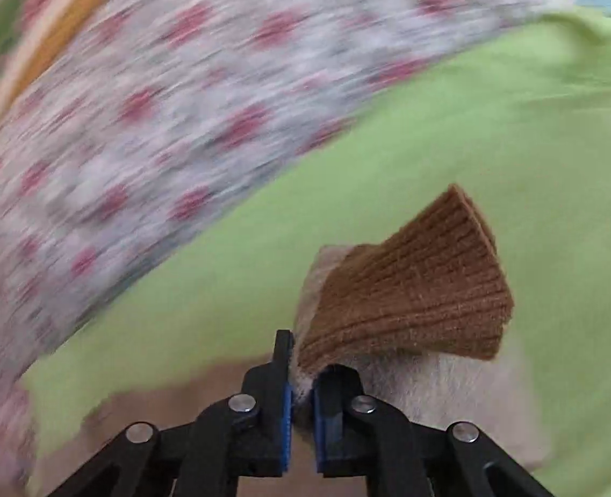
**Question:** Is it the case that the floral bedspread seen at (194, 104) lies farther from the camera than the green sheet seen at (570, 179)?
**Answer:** yes

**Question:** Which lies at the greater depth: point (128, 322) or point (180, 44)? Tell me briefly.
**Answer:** Farther: point (128, 322)

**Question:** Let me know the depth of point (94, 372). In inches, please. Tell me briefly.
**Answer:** Roughly 18.3 inches.

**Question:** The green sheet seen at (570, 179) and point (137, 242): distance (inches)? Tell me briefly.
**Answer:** Around 19.3 inches, point to point.

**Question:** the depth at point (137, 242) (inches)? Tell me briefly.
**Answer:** Somewhere near 15.6 inches.

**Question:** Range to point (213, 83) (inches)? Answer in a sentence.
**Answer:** Point (213, 83) sits about 13.2 inches away.

